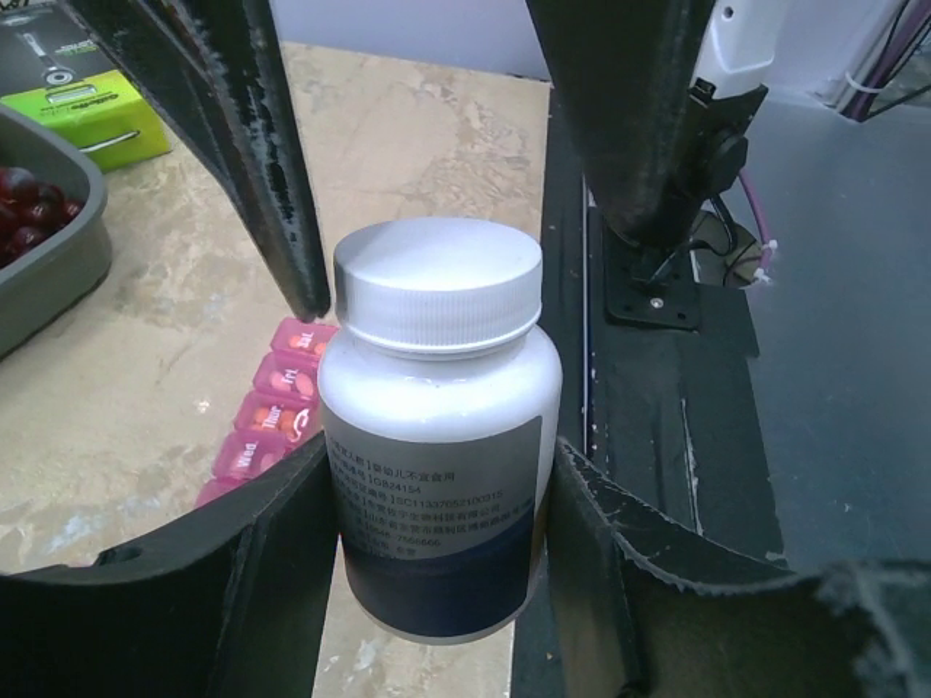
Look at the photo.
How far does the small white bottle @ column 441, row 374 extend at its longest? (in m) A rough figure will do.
0.09 meters

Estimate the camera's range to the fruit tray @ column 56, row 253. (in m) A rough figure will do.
0.33 meters

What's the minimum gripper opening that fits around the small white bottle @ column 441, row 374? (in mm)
44 millimeters

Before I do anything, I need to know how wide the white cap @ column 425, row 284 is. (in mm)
36 millimeters

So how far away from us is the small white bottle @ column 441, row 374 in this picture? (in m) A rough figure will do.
0.10 meters

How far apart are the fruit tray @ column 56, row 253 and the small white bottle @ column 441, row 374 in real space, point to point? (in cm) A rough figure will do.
34 centimeters

